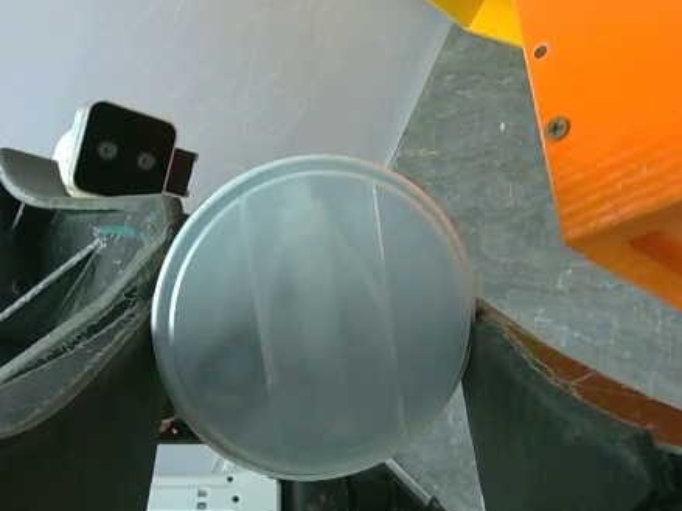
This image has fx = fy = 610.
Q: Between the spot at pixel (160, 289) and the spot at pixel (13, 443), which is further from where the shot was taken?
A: the spot at pixel (160, 289)
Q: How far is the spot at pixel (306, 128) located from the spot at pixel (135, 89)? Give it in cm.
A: 22.6 centimeters
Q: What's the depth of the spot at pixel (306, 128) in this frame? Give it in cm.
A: 80.1 centimeters
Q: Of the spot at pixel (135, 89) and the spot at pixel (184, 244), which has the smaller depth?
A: the spot at pixel (184, 244)
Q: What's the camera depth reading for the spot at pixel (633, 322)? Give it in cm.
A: 50.1 centimeters
